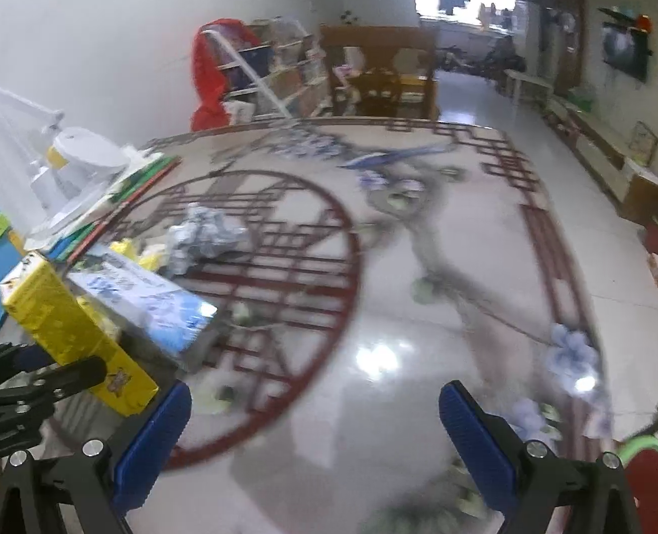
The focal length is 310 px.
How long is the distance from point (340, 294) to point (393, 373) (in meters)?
0.084

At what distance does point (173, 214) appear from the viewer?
397 mm

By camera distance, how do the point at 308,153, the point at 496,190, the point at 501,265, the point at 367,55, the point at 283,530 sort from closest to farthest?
the point at 283,530 < the point at 501,265 < the point at 496,190 < the point at 308,153 < the point at 367,55

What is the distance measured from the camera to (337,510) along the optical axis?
0.471 ft

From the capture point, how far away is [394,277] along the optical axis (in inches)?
10.59

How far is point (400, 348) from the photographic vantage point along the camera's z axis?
220 mm

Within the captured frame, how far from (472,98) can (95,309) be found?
4.198 m

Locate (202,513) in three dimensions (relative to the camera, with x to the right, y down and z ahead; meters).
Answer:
(-0.082, 0.160, 0.142)

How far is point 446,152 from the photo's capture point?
1.439 ft

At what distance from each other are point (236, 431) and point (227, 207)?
284 mm

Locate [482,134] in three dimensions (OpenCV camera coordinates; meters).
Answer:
(0.288, -0.255, 0.492)

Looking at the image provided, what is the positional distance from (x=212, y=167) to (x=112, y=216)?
18.9cm

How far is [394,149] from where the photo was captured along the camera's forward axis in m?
0.451

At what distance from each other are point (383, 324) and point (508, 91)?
15.325ft

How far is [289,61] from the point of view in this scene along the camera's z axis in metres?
1.244

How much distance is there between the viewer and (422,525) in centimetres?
13.0

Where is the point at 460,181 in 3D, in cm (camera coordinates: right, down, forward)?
(17.5, -11.7, 37.6)

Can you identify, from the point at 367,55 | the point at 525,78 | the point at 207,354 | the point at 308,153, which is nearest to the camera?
the point at 207,354

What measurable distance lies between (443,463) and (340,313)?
14.0 cm

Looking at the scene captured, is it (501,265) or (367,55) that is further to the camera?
(367,55)

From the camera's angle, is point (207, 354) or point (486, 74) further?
point (486, 74)

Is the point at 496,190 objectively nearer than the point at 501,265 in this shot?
No

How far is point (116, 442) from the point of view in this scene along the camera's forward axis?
59 millimetres
